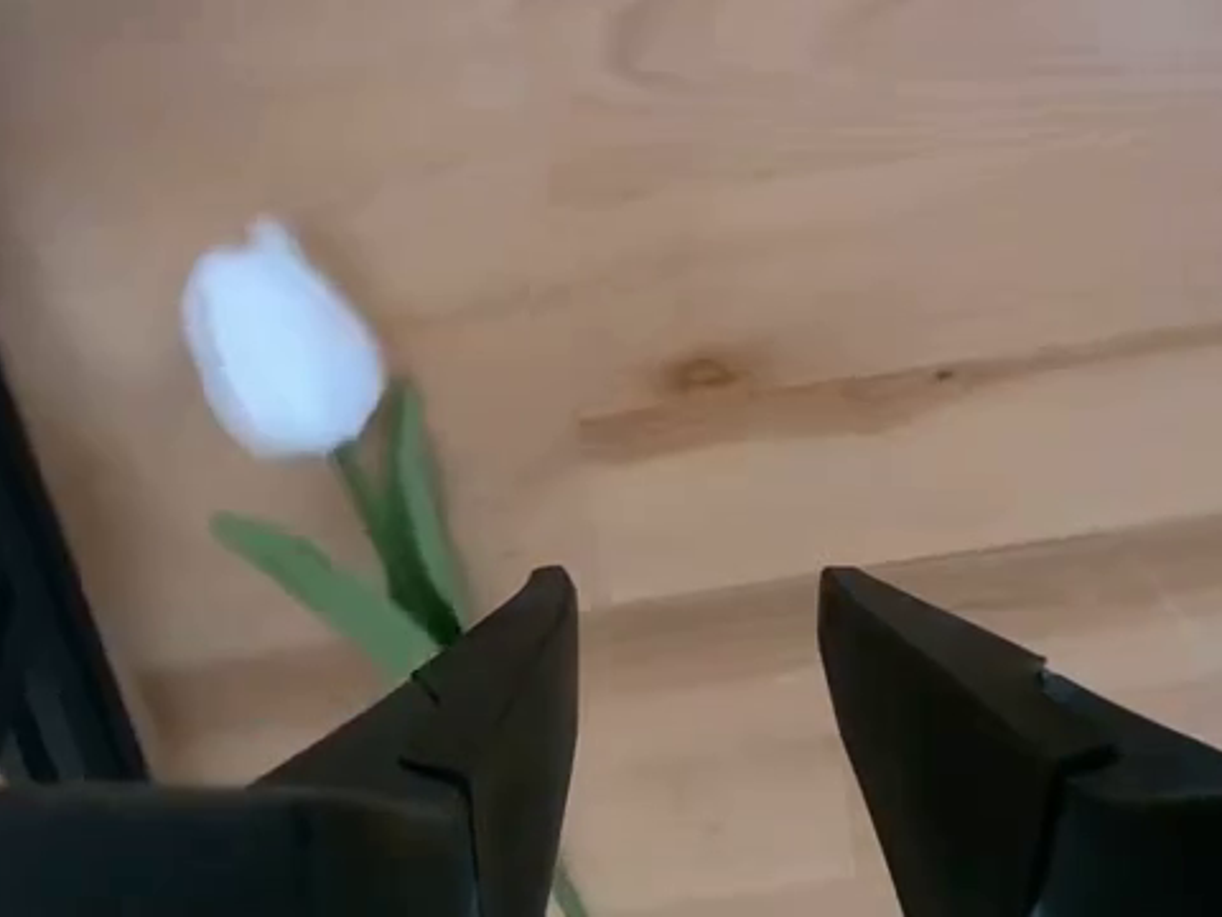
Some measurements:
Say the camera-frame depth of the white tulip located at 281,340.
Roughly 168 millimeters from the viewpoint.

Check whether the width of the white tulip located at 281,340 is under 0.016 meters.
No

